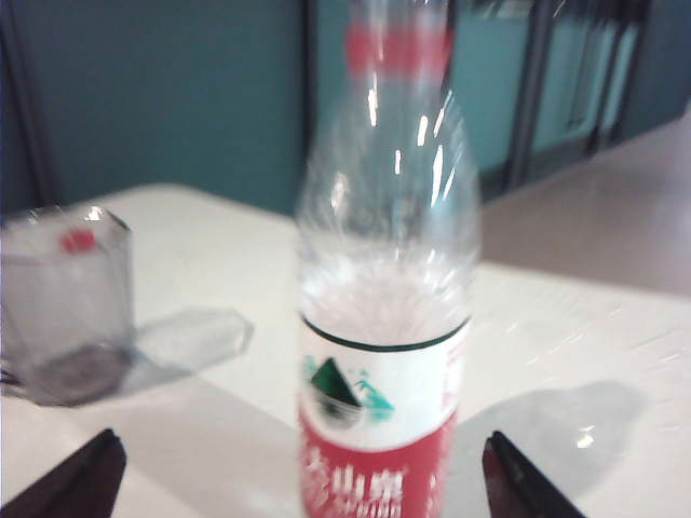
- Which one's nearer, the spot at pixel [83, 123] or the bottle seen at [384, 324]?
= bottle seen at [384, 324]
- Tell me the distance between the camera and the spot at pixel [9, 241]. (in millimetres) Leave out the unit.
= 270
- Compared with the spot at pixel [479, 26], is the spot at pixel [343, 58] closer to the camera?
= yep
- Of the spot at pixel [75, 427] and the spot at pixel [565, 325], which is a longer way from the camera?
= spot at pixel [565, 325]
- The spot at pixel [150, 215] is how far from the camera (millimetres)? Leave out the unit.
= 599
